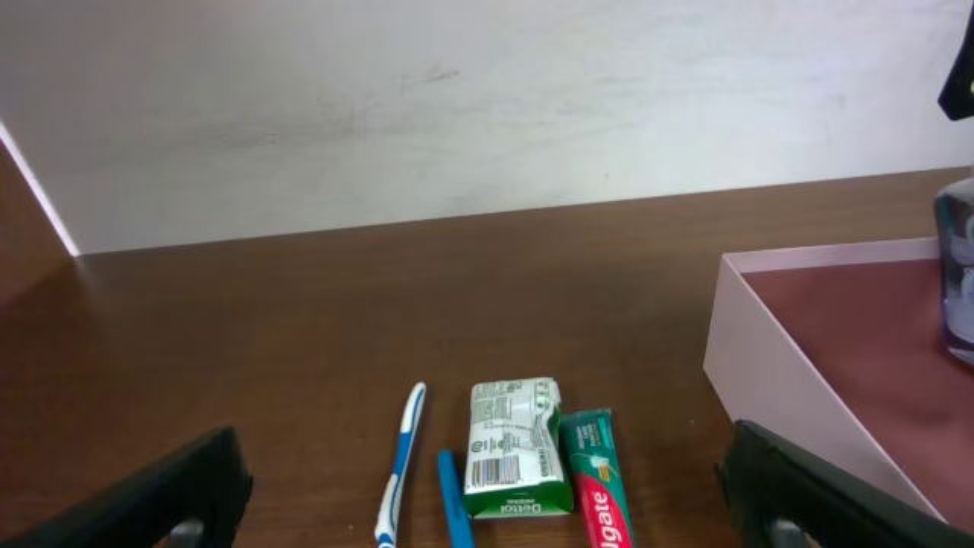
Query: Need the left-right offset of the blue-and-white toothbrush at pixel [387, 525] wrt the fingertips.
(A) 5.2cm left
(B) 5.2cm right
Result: A
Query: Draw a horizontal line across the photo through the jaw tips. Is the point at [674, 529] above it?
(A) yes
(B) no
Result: B
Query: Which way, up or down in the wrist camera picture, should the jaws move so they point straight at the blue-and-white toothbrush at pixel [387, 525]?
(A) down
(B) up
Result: A
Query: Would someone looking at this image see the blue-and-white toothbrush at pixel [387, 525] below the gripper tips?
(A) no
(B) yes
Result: B
